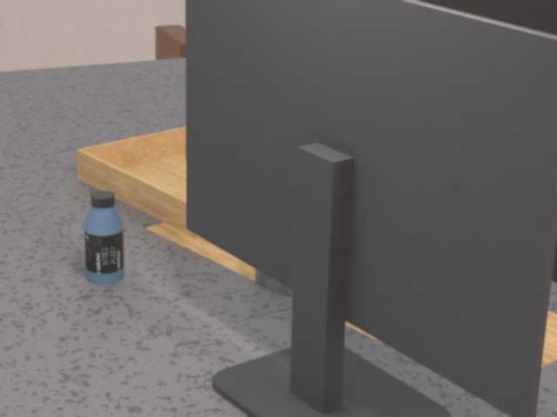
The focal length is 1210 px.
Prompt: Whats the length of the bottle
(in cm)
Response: It's about 12 centimetres long.

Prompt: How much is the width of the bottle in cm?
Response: roughly 5 centimetres

